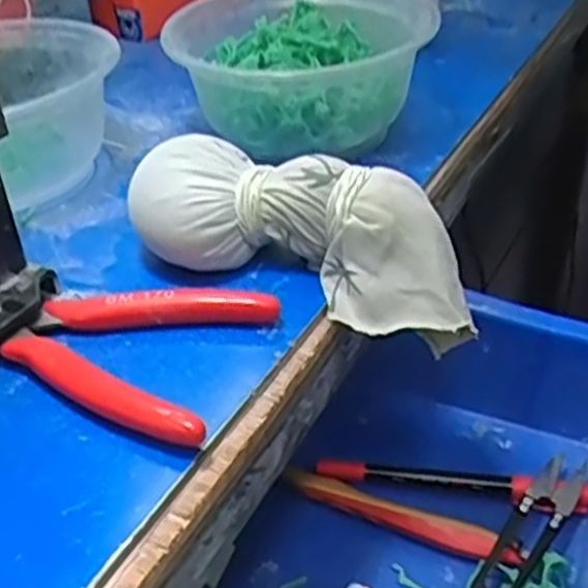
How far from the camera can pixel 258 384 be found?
28.8 cm

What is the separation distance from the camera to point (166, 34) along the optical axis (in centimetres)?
40.6

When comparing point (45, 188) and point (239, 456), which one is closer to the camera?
point (239, 456)

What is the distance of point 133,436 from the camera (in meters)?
0.267

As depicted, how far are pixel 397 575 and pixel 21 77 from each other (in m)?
0.330

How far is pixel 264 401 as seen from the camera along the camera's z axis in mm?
286

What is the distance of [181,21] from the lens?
0.424 m

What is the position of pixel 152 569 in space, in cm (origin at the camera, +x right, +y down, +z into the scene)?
(-4.2, 8.1, 23.4)

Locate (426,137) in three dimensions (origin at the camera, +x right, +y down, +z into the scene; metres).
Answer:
(0.071, -0.083, 0.439)

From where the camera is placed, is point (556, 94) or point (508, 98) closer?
point (508, 98)

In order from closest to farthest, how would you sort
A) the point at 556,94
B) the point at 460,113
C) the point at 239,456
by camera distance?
the point at 239,456 < the point at 460,113 < the point at 556,94

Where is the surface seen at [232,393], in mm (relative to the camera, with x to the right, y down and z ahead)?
(-22, 35, 284)

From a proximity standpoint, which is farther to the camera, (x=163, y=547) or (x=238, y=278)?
(x=238, y=278)

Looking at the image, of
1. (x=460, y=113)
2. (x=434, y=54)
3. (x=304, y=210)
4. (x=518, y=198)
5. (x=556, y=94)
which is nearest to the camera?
(x=304, y=210)

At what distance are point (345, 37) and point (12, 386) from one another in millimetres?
268

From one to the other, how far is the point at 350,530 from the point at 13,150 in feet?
0.836

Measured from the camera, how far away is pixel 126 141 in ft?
1.474

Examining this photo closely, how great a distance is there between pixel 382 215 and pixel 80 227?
15.0 cm

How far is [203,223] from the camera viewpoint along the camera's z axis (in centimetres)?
32.1

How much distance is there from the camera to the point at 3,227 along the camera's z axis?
313 mm

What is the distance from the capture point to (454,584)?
1.255ft

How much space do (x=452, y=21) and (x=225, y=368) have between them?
1.267 feet
